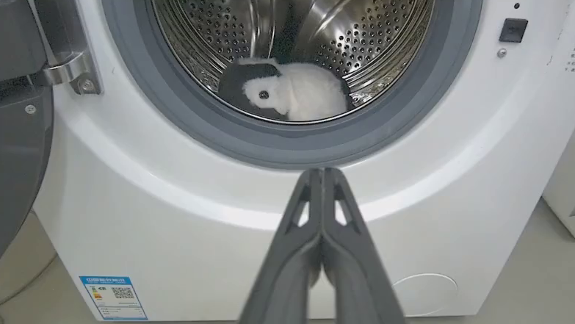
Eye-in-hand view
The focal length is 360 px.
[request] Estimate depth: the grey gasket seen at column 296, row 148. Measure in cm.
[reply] 41.8cm
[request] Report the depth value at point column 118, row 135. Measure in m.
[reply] 0.407m
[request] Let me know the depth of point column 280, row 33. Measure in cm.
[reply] 70.3cm
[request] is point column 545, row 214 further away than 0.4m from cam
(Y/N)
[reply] Y
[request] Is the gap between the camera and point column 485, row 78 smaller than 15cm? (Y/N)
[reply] N
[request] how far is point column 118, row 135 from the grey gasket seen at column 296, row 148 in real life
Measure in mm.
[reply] 191mm
